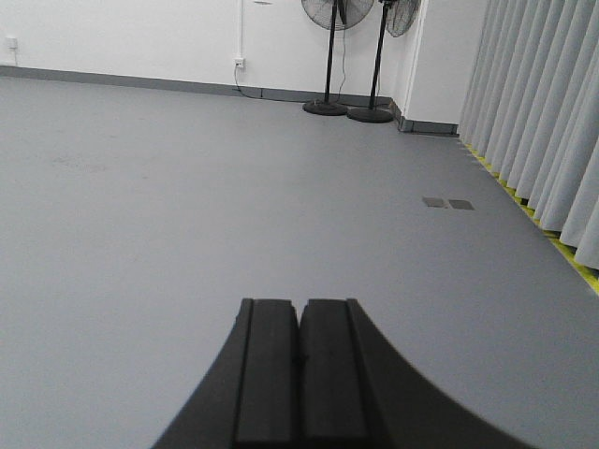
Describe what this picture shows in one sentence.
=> A mostly empty room with a smooth grey floor, white walls, two black stand fans at the back, a pale pleated curtain-like surface on the right, and dark gripper jaws at the bottom edge.
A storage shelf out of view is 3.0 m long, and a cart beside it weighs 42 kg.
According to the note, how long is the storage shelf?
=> The storage shelf is 3.0 m long.
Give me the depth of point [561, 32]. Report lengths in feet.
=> Along the camera's viewing axis, point [561, 32] is 7.0 ft out.
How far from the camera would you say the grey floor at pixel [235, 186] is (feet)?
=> The grey floor at pixel [235, 186] is at a depth of 8.0 ft.
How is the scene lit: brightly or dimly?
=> Brightly and fairly evenly
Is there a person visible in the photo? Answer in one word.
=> No
